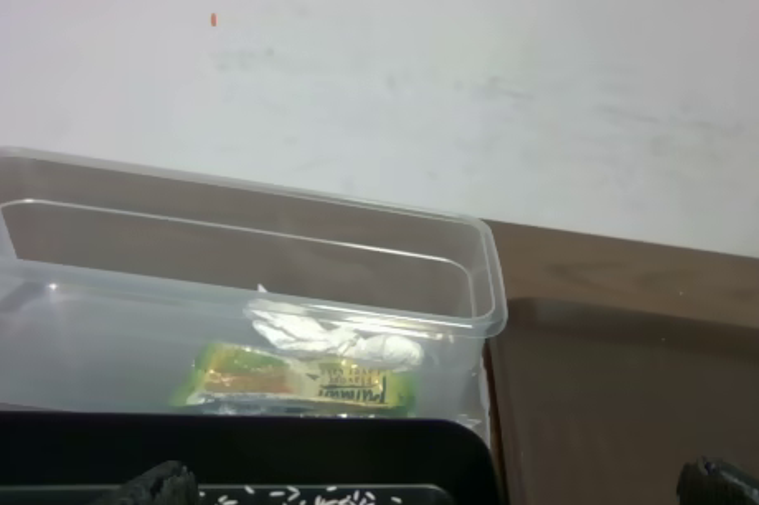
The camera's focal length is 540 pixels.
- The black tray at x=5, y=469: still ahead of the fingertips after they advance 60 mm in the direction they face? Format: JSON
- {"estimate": true}
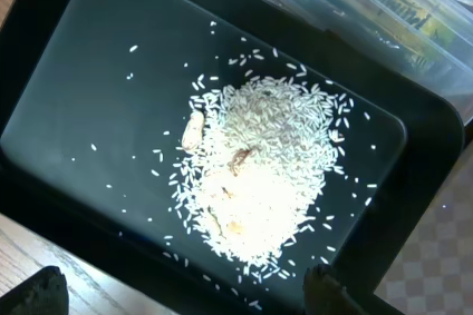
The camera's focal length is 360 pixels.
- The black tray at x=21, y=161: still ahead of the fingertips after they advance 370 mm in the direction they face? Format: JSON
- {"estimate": false}
